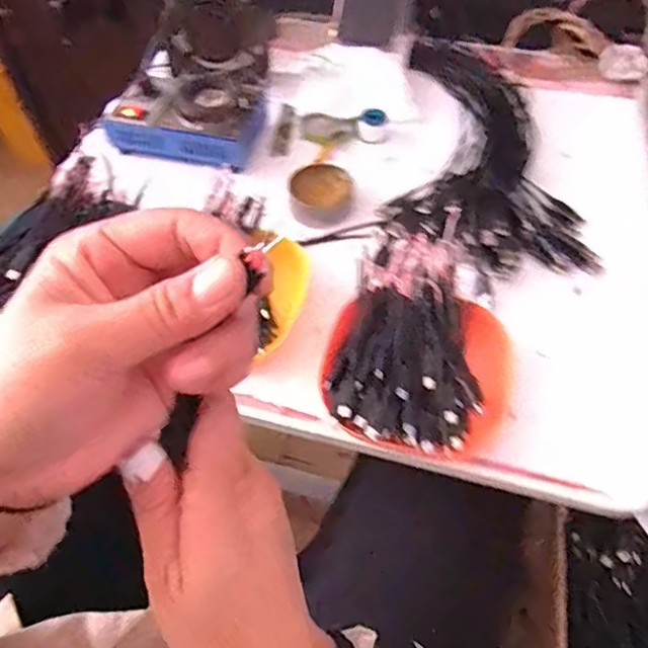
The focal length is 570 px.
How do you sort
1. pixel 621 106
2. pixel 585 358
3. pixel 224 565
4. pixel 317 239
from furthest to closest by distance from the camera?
pixel 621 106 → pixel 317 239 → pixel 585 358 → pixel 224 565

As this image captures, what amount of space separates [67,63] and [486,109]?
0.81 metres

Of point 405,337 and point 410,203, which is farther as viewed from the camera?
point 410,203

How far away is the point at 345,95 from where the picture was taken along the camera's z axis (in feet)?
2.11

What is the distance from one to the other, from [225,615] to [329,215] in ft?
1.28

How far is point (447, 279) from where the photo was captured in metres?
0.46

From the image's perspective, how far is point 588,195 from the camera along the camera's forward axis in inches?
22.53

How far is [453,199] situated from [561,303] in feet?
0.45

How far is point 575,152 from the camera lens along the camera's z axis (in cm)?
61.0

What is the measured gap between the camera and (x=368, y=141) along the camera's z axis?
61.7 centimetres

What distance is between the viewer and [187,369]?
194 millimetres

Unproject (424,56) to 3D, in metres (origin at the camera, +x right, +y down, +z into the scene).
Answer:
(0.122, -0.325, 0.689)

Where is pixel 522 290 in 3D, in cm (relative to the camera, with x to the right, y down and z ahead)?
(17.2, -2.9, 49.2)

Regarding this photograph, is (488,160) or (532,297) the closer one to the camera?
(532,297)

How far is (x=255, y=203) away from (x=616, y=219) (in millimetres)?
349

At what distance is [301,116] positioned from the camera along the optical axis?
0.64m

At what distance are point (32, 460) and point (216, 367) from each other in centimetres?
6.8

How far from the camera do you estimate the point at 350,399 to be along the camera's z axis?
0.40 meters

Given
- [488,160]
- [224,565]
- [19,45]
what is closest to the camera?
[224,565]

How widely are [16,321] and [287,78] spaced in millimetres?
590

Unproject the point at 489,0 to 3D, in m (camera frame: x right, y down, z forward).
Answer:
(0.208, -0.407, 0.714)

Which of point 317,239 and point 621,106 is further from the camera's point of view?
point 621,106

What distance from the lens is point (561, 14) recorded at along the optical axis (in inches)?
26.44
